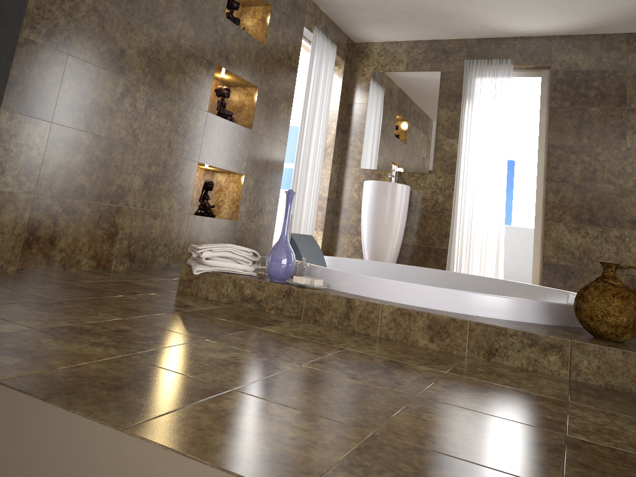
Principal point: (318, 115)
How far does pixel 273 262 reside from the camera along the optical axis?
2352 mm

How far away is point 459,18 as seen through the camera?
5104 millimetres

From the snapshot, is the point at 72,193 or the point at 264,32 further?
the point at 264,32

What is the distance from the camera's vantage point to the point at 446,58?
5.61 metres

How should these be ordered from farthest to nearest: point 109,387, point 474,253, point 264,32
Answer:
point 474,253 → point 264,32 → point 109,387

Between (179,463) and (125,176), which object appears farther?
(125,176)

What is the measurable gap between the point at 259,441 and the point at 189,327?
930 millimetres

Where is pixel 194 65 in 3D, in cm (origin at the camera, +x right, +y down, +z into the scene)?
(-83, -33, 362)

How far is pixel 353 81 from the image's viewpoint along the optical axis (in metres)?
6.01

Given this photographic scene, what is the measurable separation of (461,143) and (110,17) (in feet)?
11.6

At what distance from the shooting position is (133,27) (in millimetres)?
3121

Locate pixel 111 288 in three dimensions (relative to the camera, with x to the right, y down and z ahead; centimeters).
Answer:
(-91, 77, 237)

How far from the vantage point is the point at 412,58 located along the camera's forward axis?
5776 millimetres

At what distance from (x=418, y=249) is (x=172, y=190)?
9.04 feet

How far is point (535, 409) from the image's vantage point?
1.36 metres

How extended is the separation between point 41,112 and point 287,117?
242 centimetres

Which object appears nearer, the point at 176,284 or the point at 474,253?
the point at 176,284

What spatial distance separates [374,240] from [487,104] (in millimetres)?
1724

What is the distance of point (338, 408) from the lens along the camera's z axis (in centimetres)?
117

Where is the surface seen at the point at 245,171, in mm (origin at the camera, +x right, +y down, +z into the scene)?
(-570, 438, 4193)

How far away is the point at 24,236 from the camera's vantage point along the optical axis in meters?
2.54

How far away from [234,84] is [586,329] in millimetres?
3085

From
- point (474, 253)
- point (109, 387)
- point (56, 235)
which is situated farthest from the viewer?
point (474, 253)
